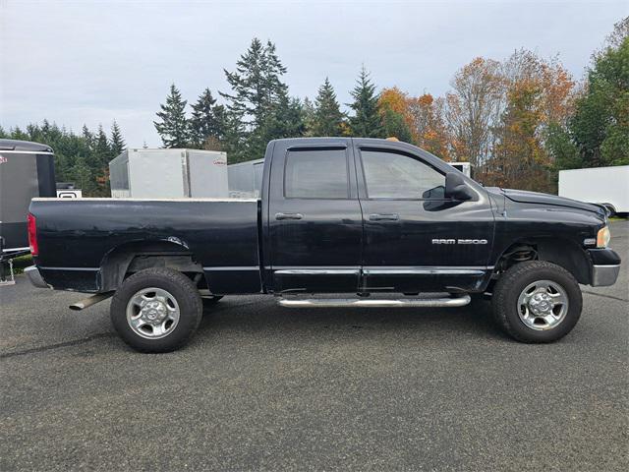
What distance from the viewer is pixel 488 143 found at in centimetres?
3703

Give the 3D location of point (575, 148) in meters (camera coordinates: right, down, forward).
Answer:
(18.23, -6.08, 29.75)

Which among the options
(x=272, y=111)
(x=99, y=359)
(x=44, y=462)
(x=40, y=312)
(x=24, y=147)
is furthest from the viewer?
(x=272, y=111)

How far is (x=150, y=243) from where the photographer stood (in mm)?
4129

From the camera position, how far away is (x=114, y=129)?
2655 inches

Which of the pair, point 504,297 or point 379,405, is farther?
point 504,297

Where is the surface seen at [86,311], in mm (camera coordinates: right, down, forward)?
(-2969, 981, 5555)

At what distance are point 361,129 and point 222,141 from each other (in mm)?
25250

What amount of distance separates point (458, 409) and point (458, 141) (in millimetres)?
37878

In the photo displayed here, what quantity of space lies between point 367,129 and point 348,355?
31.5 meters

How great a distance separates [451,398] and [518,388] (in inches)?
22.0

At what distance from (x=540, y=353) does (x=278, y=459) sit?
2.69 m

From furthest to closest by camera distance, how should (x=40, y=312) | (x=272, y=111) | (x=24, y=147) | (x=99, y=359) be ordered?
1. (x=272, y=111)
2. (x=24, y=147)
3. (x=40, y=312)
4. (x=99, y=359)

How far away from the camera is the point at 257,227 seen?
4.00 metres

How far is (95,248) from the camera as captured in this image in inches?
157

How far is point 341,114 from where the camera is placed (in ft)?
119

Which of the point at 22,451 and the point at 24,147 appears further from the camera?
the point at 24,147

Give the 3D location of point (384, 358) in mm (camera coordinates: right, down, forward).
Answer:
(627, 1091, 3797)

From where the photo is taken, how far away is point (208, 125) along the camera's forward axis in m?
63.7

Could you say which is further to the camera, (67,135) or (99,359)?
(67,135)

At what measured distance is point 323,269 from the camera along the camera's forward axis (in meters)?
4.09

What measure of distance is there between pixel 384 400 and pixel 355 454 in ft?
2.18

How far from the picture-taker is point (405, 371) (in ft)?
11.6
